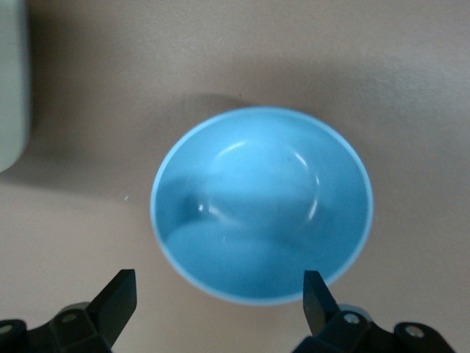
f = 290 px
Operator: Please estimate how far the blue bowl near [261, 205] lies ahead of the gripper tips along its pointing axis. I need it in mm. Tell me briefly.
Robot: Roughly 51 millimetres.
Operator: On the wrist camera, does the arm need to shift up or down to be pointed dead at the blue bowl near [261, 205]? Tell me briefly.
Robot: Nudge it up.
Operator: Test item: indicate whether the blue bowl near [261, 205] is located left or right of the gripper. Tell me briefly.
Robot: That's right.
